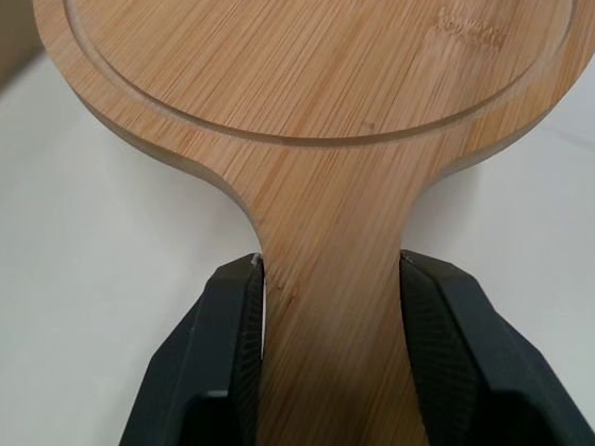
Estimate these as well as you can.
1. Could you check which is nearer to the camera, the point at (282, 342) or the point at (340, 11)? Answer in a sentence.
Of the point at (282, 342) and the point at (340, 11), the camera is closer to the point at (282, 342).
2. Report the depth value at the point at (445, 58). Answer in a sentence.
Looking through the camera, the point at (445, 58) is about 12.2 centimetres away.
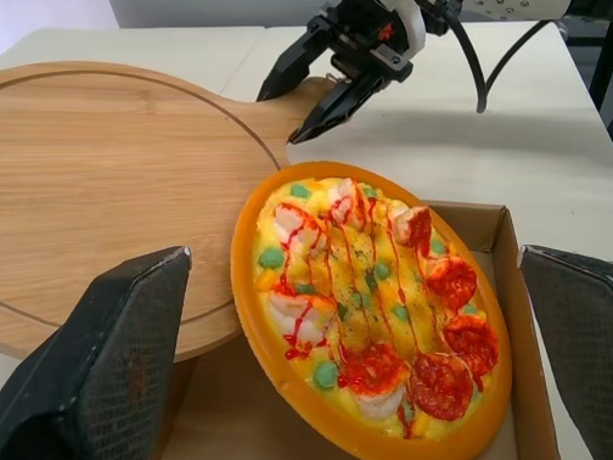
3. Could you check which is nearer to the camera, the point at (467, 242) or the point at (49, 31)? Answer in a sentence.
Of the point at (467, 242) and the point at (49, 31), the camera is closer to the point at (467, 242).
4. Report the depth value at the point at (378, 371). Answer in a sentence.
Looking through the camera, the point at (378, 371) is about 21.8 centimetres away.
